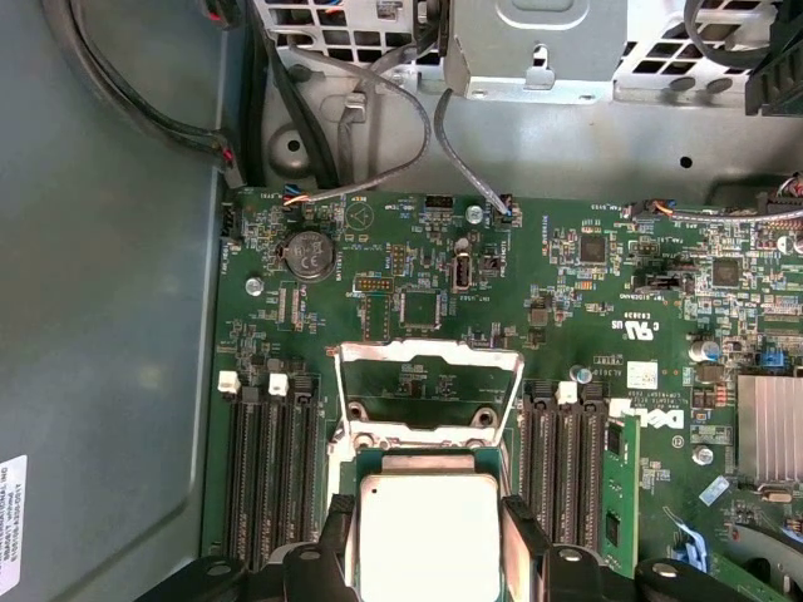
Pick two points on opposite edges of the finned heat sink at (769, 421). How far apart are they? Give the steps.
True size: about 4.2 cm
Edge pixels: (769, 376), (769, 482)
Size in pixels = 482 - 376 = 106 px
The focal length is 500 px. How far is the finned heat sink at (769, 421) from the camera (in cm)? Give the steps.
Distance = focal length * true size / size in pixels = 500 * 4.2 / 106 = 19.8 cm
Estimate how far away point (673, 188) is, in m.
0.231
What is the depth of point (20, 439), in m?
0.112
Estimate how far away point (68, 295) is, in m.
0.126
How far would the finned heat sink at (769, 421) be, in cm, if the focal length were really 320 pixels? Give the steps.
Distance = focal length * true size / size in pixels = 320 * 4.2 / 106 = 12.7 cm
